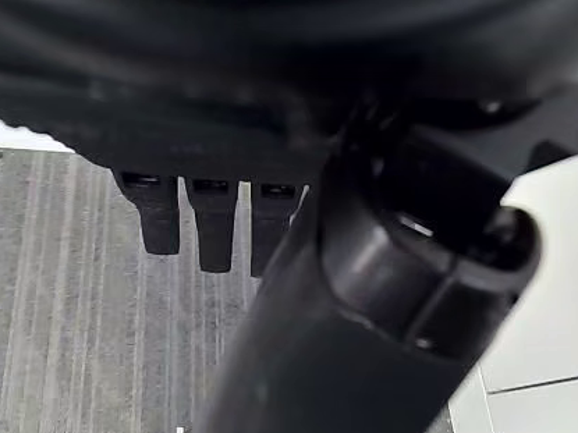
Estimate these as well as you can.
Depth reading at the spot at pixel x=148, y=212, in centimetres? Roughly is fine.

12 centimetres

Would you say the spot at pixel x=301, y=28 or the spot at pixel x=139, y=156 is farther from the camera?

The spot at pixel x=139, y=156

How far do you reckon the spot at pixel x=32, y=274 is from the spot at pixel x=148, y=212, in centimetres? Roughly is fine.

59 centimetres

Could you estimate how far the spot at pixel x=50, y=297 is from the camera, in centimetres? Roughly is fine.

59 centimetres

